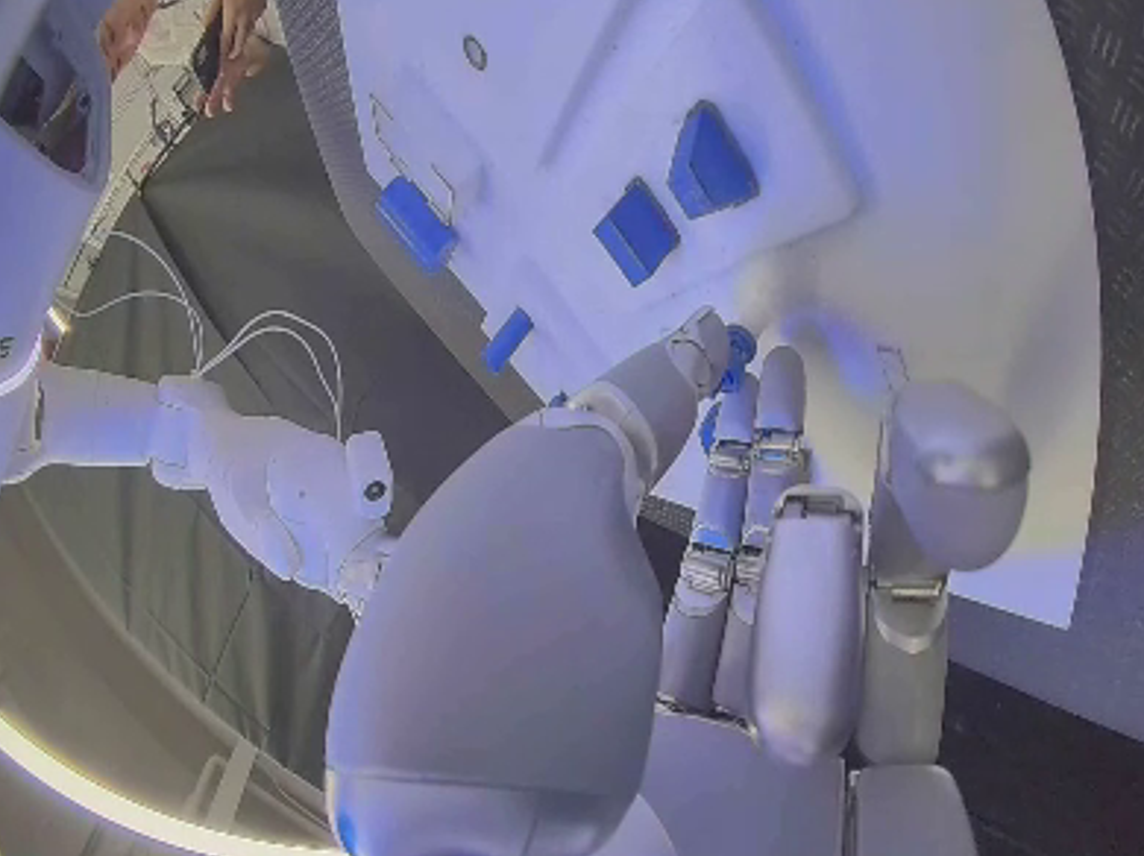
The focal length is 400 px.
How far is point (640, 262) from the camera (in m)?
0.118
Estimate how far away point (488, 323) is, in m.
0.331
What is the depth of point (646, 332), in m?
0.191
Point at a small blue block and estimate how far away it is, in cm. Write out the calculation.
Pixel: (635, 230)
Endpoints: (617, 203), (659, 263)
Size in the image = √((659 - 617)² + (263 - 203)²) = 73 px
True size ≈ 2.0 cm
Distance from the camera = focal length × true size / size in the image = 400 × 2.0 / 73 = 11.0 cm
